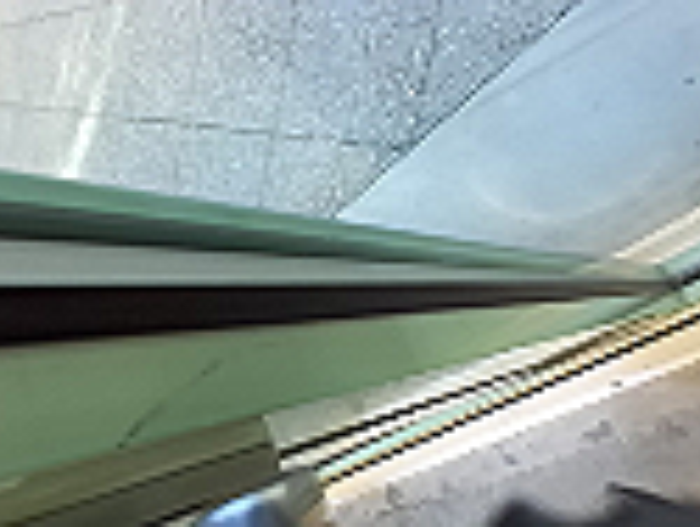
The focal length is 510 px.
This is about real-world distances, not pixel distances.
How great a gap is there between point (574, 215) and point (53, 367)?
977 millimetres

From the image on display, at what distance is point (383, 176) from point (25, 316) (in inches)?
42.59

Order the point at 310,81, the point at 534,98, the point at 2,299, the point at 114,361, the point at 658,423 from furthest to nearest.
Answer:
the point at 310,81, the point at 534,98, the point at 658,423, the point at 114,361, the point at 2,299

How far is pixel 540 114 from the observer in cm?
101.8

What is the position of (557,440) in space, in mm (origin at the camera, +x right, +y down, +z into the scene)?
(404, 345, 970)

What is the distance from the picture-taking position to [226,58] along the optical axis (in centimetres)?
137.9

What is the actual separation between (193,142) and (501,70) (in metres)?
0.91

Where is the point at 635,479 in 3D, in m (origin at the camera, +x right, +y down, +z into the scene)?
(0.501, 0.379, 0.865)

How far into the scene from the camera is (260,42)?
51.03 inches

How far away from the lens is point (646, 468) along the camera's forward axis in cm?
86.8

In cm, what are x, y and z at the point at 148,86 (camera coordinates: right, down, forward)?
(-62.5, -55.0, 160.5)

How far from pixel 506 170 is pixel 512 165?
1.6 cm

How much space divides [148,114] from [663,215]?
4.802ft

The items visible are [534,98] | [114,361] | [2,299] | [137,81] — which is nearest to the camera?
[2,299]

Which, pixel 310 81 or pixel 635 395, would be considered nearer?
pixel 635 395

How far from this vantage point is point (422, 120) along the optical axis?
3.791 feet

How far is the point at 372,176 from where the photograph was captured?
120.5 centimetres

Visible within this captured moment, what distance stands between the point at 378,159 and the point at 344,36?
0.28 metres

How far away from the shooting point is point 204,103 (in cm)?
145.3

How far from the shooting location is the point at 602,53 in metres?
0.95

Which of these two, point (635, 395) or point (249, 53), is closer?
point (635, 395)

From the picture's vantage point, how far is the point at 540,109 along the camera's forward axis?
1.02m

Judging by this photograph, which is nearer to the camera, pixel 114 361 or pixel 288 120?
pixel 114 361
